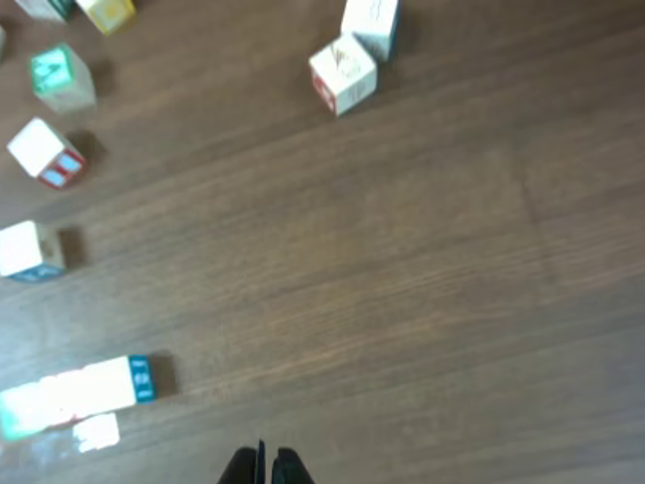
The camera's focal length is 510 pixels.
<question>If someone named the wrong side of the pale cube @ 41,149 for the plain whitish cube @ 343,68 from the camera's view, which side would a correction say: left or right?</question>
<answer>Right</answer>
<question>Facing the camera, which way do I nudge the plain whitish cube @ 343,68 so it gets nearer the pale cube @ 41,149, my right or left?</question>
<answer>Right</answer>
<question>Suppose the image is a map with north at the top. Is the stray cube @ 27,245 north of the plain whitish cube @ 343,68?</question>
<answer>No</answer>
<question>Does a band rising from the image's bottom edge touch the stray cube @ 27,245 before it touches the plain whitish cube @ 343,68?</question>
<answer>Yes</answer>
